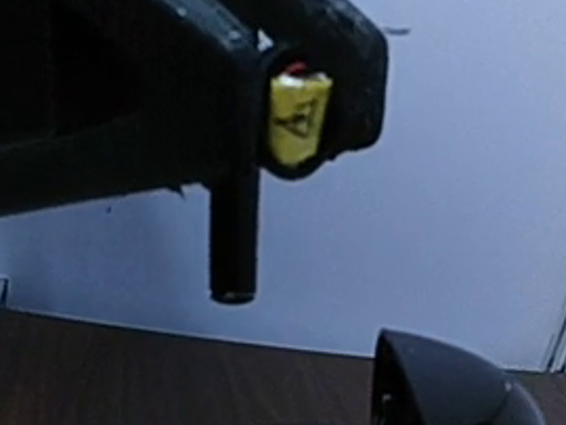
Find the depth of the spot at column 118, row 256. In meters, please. Approx. 0.746 meters
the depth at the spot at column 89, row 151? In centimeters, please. Approx. 9.3 centimeters
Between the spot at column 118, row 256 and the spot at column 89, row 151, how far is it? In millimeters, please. Approx. 672 millimeters
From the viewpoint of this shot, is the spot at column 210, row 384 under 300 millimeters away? No
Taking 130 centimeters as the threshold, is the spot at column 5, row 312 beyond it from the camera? No
